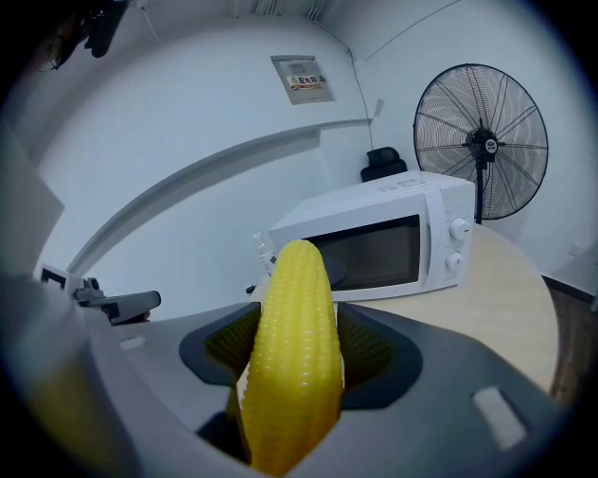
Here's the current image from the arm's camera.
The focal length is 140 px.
[request] What's the length of the vector from the yellow corn cob at x=292, y=354 to the spot at x=402, y=293? Answer in cm. Tell me briefly.
[reply] 35.2 cm
[request] Distance, the spot at x=262, y=299 to the spot at x=196, y=297? Answer in cm. Tell me briefly.
[reply] 99.5 cm
[request] The spot at x=280, y=172 is less than 200 cm from camera, true? Answer yes or no.
[reply] yes
